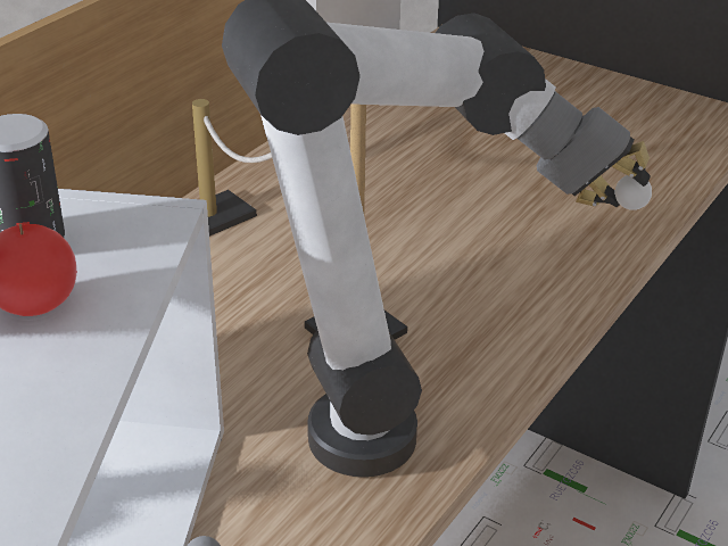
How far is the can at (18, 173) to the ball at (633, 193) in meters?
0.65
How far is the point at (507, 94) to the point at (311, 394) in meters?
0.44
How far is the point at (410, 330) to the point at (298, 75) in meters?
0.59
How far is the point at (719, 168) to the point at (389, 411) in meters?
0.86
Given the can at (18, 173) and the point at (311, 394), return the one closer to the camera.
can at (18, 173)
